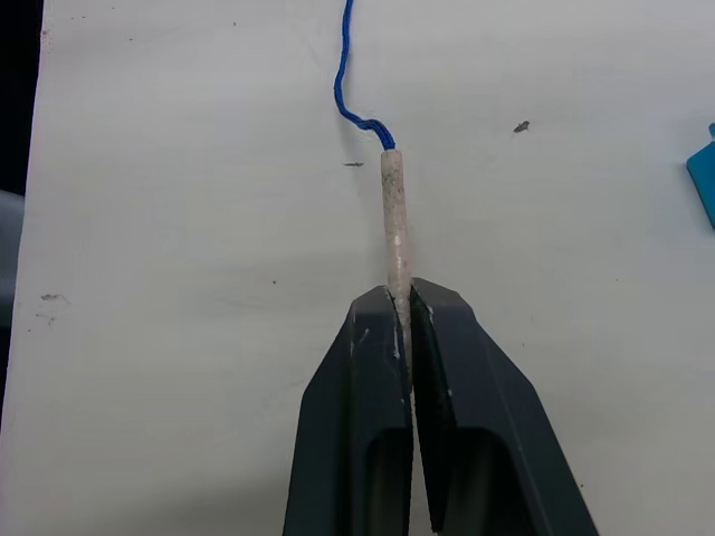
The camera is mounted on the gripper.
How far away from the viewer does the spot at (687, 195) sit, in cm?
Approx. 14.7 centimetres.
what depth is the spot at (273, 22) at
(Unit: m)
Approx. 0.174 metres.
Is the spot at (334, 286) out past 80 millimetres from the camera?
Yes.
